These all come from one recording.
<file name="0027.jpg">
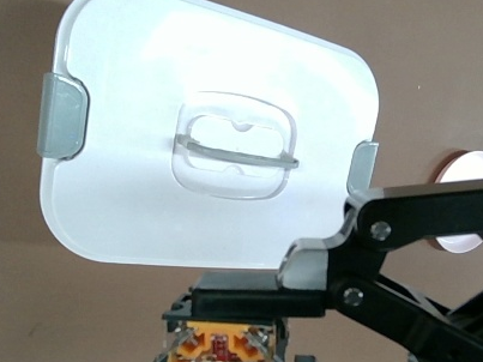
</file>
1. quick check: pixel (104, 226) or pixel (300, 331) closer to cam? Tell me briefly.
Should be pixel (104, 226).
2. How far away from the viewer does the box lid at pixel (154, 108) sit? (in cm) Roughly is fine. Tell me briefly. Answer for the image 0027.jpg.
40 cm from the camera.
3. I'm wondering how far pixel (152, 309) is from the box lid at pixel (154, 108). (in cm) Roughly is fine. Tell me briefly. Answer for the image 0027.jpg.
Around 30 cm.
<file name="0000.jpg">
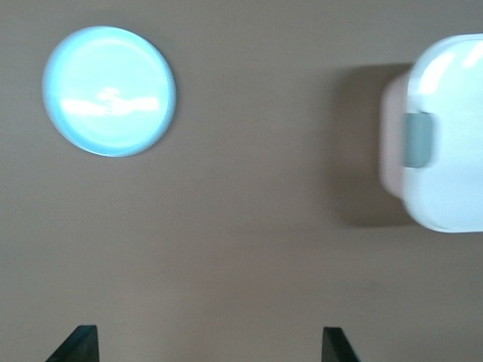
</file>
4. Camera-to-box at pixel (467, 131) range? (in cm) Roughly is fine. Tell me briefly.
The camera is 46 cm from the box at pixel (467, 131).
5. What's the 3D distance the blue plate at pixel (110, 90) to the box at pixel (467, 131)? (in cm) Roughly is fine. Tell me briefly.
Roughly 49 cm.
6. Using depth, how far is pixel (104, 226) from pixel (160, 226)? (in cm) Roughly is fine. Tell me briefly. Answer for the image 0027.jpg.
Best guess: 5 cm.
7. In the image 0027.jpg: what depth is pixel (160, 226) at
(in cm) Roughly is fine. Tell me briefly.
Estimated at 42 cm.
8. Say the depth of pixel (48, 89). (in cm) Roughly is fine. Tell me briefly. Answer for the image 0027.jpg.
That's 37 cm.
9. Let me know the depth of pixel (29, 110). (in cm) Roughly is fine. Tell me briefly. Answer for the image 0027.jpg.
The depth is 51 cm.
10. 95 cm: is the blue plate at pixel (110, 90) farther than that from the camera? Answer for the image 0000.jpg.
No
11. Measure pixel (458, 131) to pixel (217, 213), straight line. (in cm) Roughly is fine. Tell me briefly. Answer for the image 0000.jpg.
About 35 cm, straight-line.
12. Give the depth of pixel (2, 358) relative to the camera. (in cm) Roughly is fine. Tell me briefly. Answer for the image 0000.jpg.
63 cm.
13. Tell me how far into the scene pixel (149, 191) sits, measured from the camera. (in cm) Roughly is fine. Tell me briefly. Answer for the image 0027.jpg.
I'd say 41 cm.
